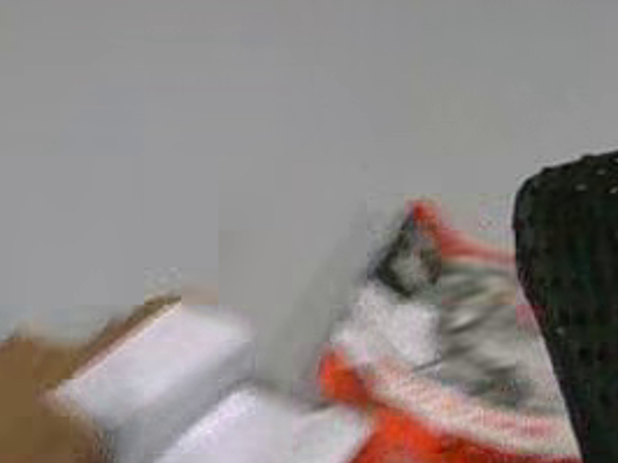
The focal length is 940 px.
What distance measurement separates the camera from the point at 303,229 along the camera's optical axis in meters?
0.26

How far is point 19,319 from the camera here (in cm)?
22.8

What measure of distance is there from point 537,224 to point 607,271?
0.039 ft

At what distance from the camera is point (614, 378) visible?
0.09m

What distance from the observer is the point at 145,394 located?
0.20 metres

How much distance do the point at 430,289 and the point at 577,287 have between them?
0.14 meters

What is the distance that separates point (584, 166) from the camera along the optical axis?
3.97 inches

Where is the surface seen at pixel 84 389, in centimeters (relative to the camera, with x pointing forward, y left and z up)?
(19.9, 4.7, -3.3)

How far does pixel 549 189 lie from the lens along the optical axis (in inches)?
4.03

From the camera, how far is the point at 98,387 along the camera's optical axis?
0.20 meters

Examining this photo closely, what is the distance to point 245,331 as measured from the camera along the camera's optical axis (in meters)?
0.22

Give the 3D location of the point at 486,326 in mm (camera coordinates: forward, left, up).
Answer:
(230, -39, -21)

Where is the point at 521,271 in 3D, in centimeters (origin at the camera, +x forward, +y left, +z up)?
(10.8, -2.2, -0.4)

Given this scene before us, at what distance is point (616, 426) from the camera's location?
3.64 inches
